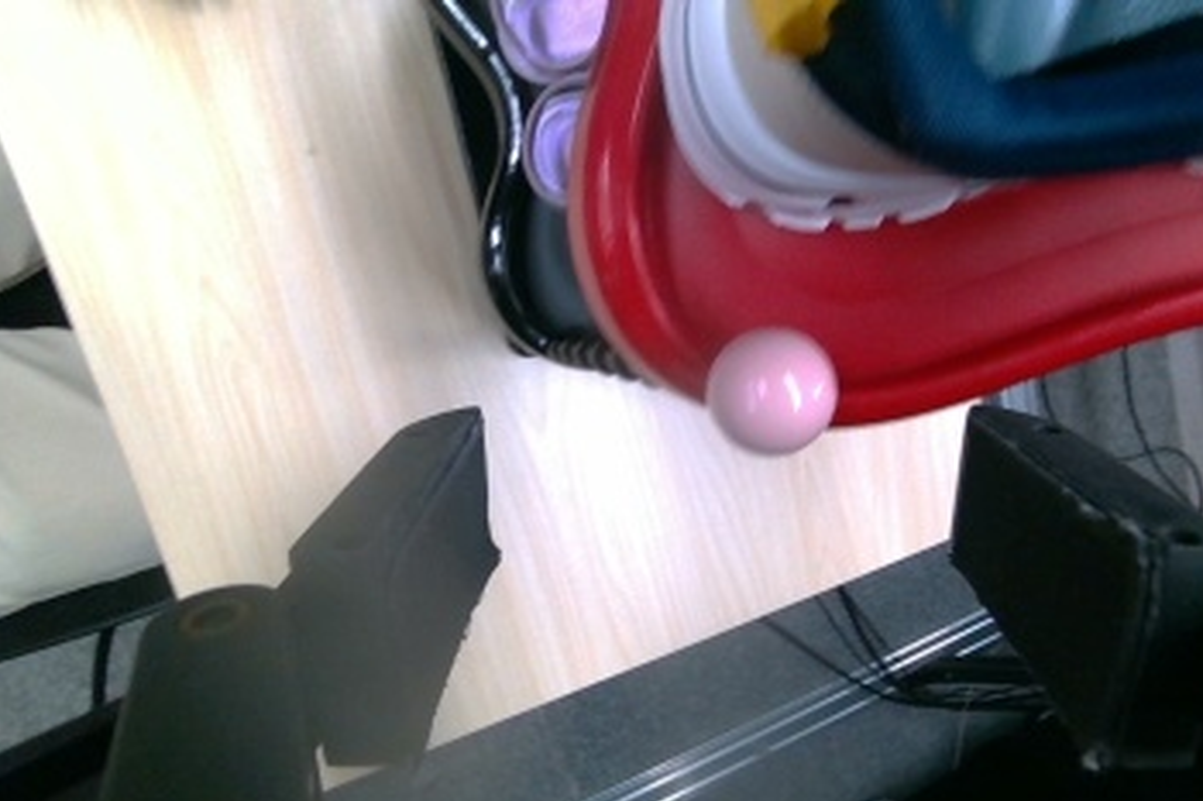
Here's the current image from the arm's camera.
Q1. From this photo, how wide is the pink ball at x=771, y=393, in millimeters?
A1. 30 mm.

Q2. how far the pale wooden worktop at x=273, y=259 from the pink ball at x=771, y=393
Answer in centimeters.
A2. 38.5 cm.

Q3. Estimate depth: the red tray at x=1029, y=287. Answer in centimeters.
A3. 19.1 cm.

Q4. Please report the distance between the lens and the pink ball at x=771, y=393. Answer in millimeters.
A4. 170 mm.

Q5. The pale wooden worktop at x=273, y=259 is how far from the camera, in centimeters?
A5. 44.5 cm.

